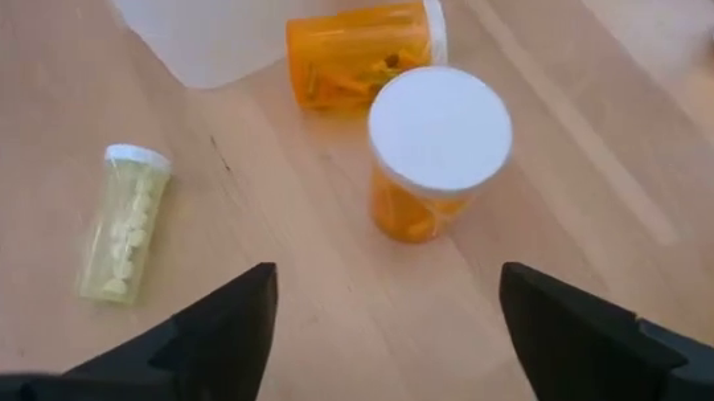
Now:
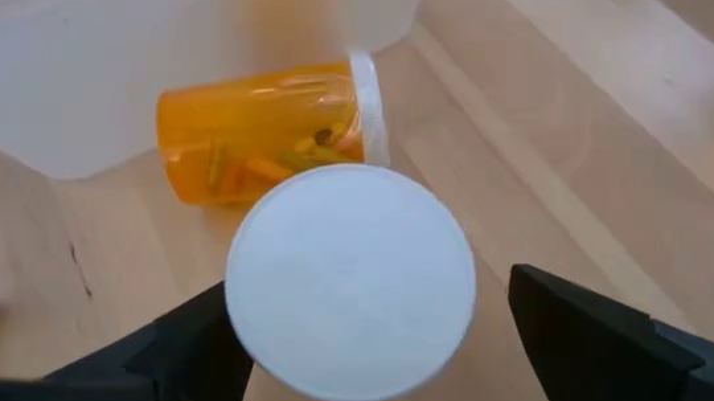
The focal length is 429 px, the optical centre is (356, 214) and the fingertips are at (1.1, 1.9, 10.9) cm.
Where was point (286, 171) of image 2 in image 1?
[362, 84]
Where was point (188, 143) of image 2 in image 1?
[308, 60]
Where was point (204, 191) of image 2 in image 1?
[305, 97]
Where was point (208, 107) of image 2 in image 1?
[322, 35]
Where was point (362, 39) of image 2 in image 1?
out of view
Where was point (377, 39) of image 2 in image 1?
out of view
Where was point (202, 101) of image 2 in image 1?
[318, 30]
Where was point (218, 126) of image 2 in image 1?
[330, 48]
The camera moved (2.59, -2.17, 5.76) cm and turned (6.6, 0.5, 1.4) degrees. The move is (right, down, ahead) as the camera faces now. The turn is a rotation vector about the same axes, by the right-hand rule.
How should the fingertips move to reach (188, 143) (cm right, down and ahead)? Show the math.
Same point in image 1: (308, 60)
Lens distortion: small
Corrected for the turn = (308, 60) rotated by (-6.6, -0.5, -1.4) degrees = (303, 115)
Disparity in x = 303 - 188 = 115 px
Pixels from centre = 303 - 356 = -53 px
Depth = (focal length * move right - pixels from centre * move ahead) / disparity = (429 * 2.59 - (-53) * 5.76) / 115 = (1111.11 - (-305.28)) / 115 = 1416.39 / 115 = 12.3 cm
Right of the camera = (x - centre x) * depth / focal length = (188 - 356) * 12.3 / 429 = -4.8 cm
Down from the camera = (y - centre y) * depth / focal length = (143 - 214) * 12.3 / 429 = -2.0 cm
Offset = (right, down, depth) - fingertips = (-4.8, -2.0, 12.3) - (1.1, 1.9, 10.9) = (-5.9, -3.9, 1.4) cm
Between the fingers? no
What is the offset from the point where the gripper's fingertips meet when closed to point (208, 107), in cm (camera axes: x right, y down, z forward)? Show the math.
Same point in image 1: (322, 35)
Lens distortion: small
Corrected for the turn = (322, 35) rotated by (-6.6, -0.5, -1.4) degrees = (316, 91)
Disparity in x = 316 - 208 = 108 px
Pixels from centre = 316 - 356 = -40 px
Depth = (focal length * move right - pixels from centre * move ahead) / disparity = (429 * 2.59 - (-40) * 5.76) / 108 = (1111.11 - (-230.4)) / 108 = 1341.51 / 108 = 12.4 cm
Right of the camera = (x - centre x) * depth / focal length = (208 - 356) * 12.4 / 429 = -4.3 cm
Down from the camera = (y - centre y) * depth / focal length = (107 - 214) * 12.4 / 429 = -3.1 cm
Offset = (right, down, depth) - fingertips = (-4.3, -3.1, 12.4) - (1.1, 1.9, 10.9) = (-5.4, -5.0, 1.5) cm
Between the fingers? no
